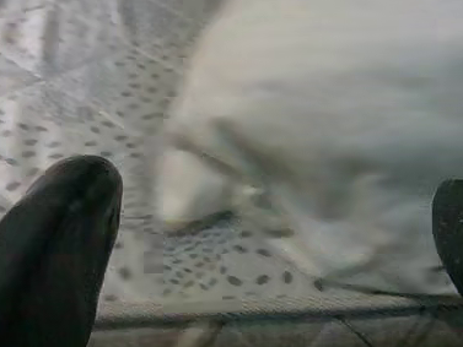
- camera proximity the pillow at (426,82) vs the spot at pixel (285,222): The pillow at (426,82).
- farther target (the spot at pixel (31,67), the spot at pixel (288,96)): The spot at pixel (31,67).
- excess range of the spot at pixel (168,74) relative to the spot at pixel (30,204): 0.359 m.
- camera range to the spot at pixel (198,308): 0.272 m.
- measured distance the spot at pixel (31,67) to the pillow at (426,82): 0.303 m.
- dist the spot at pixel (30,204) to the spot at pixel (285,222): 0.233 m.
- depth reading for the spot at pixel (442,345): 0.316 m.
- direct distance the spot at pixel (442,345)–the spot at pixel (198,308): 0.162 m.
